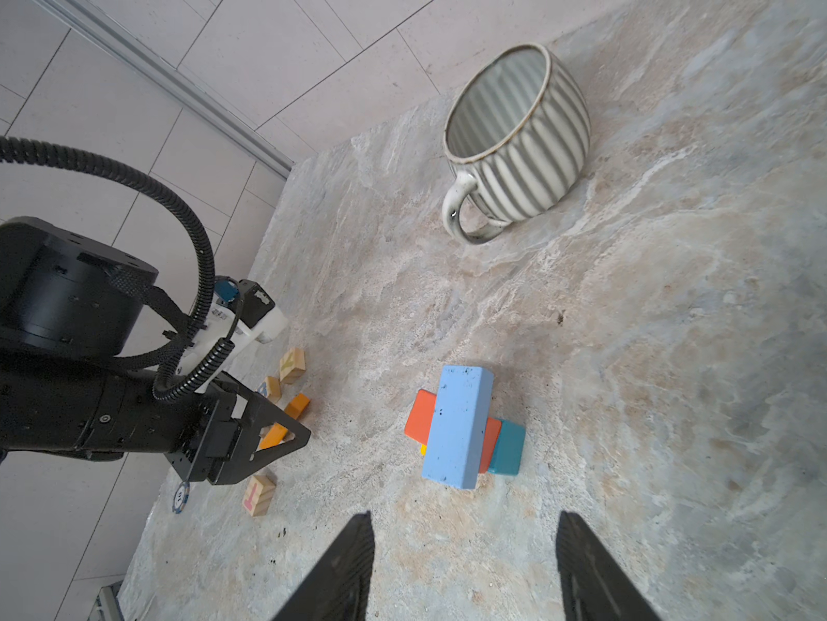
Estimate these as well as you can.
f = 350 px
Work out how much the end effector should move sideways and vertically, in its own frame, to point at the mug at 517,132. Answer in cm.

Aligning the claw with the mug at 517,132 in the tool frame takes 3.6 centimetres right and 9.5 centimetres up.

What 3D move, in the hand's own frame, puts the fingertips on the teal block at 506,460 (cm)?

Move the gripper 2.9 centimetres right, 7.1 centimetres down and 9.5 centimetres forward.

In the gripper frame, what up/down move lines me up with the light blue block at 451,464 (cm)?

Shift 5.2 centimetres down.

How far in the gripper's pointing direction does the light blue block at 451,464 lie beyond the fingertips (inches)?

Something like 2.9 inches.

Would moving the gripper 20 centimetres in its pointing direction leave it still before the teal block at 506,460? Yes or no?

No.

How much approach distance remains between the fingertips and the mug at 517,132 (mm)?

Approx. 180 millimetres.

